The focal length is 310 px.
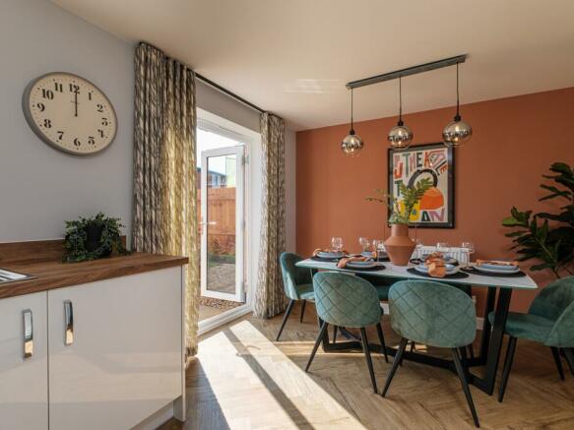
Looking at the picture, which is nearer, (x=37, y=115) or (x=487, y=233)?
(x=37, y=115)

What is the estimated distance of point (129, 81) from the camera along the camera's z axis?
2236mm

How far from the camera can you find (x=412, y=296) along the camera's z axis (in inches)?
76.6

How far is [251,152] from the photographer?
13.2 ft

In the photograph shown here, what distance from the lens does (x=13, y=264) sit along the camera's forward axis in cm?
162

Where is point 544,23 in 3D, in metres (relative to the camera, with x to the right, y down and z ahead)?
(1.68, -1.25, 1.98)

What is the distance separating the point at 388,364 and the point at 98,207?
2.52m

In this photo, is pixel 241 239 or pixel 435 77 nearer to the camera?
pixel 435 77

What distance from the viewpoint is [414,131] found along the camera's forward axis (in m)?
3.73

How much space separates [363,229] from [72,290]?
334 cm

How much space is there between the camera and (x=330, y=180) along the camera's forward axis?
14.2ft

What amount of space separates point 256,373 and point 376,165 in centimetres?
282

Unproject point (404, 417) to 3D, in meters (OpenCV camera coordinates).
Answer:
(0.73, 1.26, 1.89)

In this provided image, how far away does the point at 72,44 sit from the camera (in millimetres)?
1907

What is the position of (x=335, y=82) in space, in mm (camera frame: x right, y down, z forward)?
(457, -1257, 2890)

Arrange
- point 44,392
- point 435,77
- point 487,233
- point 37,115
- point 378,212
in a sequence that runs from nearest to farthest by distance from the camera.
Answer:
point 44,392 < point 37,115 < point 435,77 < point 487,233 < point 378,212

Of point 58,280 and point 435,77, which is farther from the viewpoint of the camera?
point 435,77

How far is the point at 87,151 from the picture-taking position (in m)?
1.95

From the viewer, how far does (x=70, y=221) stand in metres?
1.85

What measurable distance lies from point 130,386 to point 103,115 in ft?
5.46

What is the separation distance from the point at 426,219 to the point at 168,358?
310 centimetres

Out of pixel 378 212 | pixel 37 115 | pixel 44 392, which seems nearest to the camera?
pixel 44 392

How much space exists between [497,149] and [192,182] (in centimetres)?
322
